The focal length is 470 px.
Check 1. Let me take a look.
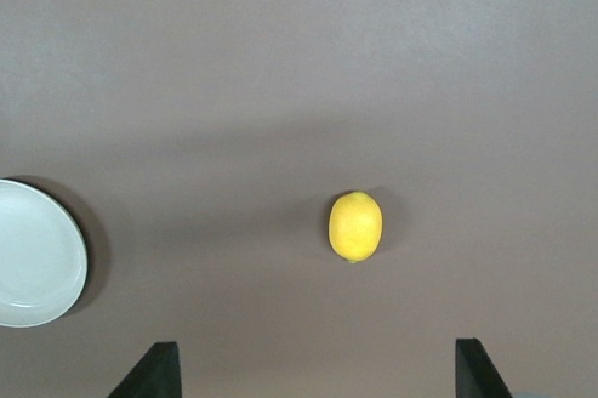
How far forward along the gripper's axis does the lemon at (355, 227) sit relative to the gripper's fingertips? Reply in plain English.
37.3 centimetres from the fingertips.
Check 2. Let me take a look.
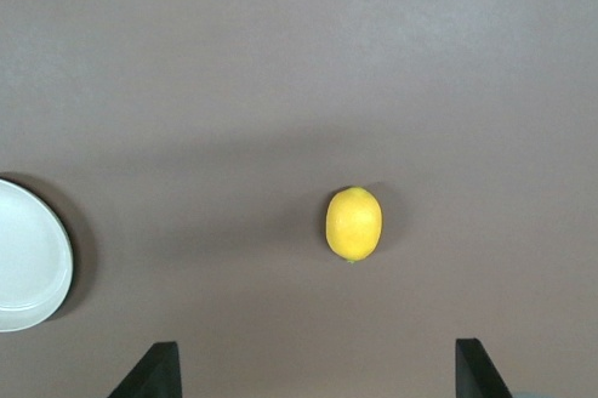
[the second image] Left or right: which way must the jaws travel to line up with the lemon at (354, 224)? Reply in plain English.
The answer is right.
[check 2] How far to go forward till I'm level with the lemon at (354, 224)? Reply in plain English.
Roughly 34.7 centimetres ahead of the tips.
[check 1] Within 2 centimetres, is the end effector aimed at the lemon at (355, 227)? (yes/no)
No
